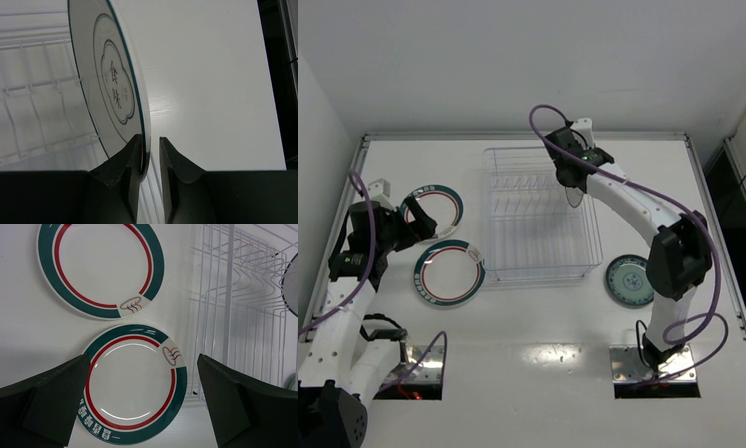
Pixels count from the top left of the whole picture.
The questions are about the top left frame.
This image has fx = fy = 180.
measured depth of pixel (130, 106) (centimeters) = 15
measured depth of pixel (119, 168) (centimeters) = 8
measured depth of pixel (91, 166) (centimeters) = 31
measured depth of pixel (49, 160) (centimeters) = 29
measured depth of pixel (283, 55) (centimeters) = 59
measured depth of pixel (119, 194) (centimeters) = 7
